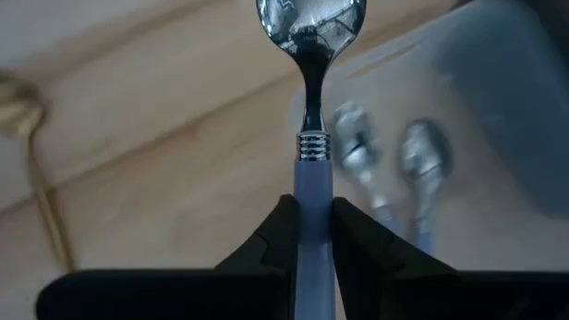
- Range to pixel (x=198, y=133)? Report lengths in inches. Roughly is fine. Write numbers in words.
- Eight inches.
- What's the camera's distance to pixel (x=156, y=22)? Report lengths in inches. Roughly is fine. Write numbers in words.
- Eight inches.
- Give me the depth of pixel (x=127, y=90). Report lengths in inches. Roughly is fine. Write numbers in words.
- Eight inches.
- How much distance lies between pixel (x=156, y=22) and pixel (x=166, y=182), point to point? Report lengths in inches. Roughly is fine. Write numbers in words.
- Five inches.
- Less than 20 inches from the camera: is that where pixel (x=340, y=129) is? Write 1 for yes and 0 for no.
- 1
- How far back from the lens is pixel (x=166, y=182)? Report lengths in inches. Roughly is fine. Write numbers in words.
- Eight inches.
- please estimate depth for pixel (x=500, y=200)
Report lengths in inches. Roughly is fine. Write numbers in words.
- Nine inches.
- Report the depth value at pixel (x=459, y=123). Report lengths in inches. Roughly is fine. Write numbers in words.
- Nine inches.
